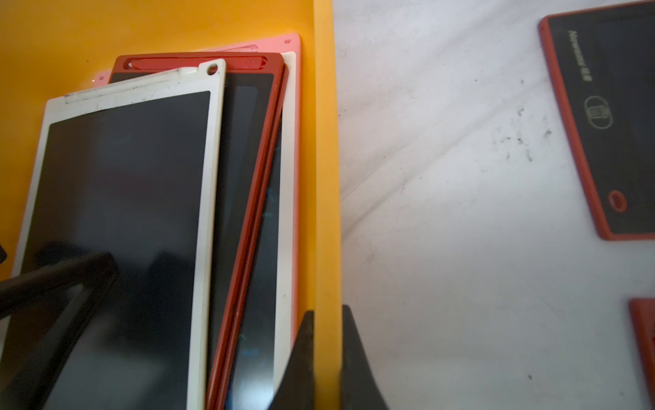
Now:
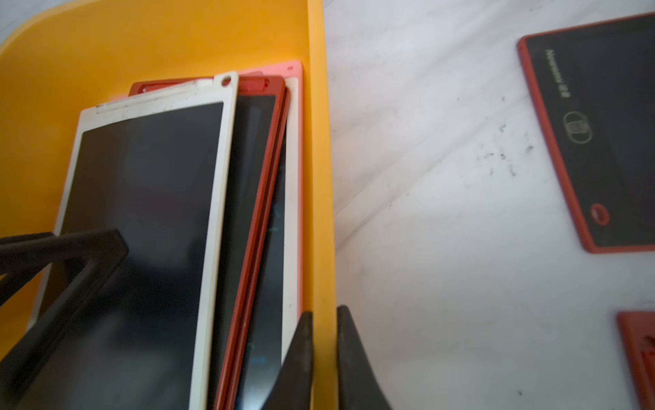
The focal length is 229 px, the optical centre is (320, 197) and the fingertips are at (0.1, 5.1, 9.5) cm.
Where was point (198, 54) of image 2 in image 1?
[188, 25]
